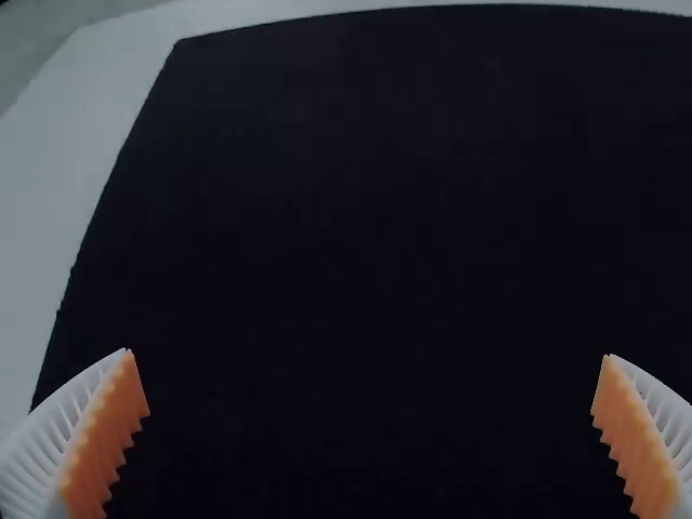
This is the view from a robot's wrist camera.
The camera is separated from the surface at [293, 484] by 9.3 inches.
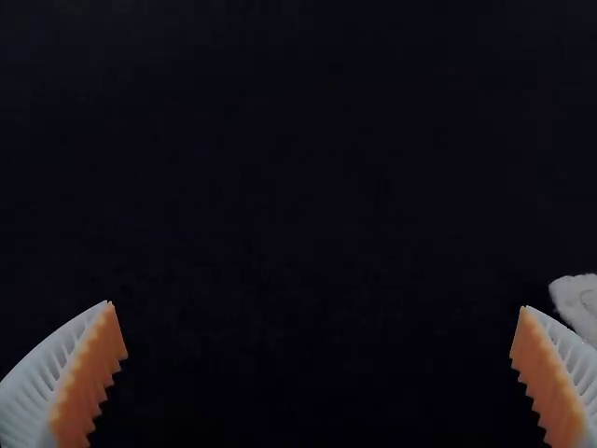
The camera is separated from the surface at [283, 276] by 8.6 inches.
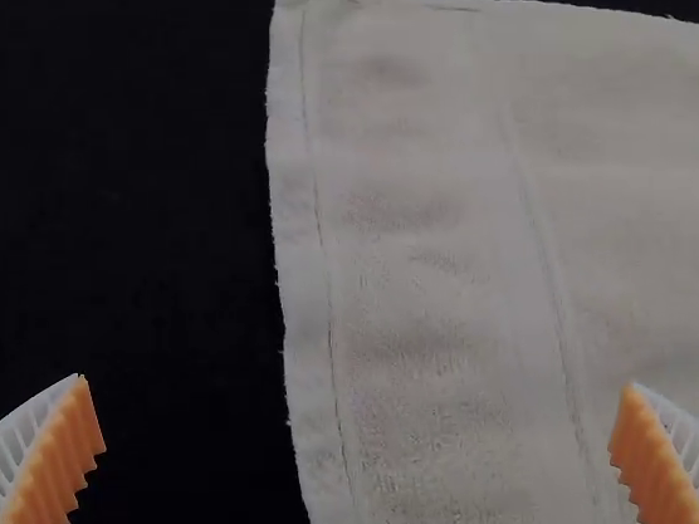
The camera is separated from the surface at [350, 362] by 7.7 inches.
